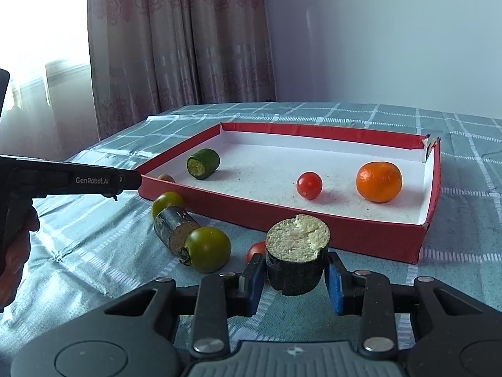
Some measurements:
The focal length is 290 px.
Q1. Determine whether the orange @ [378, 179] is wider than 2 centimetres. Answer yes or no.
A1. yes

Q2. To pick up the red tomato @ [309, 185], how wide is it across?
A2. 2.5 centimetres

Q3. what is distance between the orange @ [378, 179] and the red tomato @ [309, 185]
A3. 6.6 centimetres

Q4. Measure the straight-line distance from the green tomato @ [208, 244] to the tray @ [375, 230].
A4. 11.8 centimetres

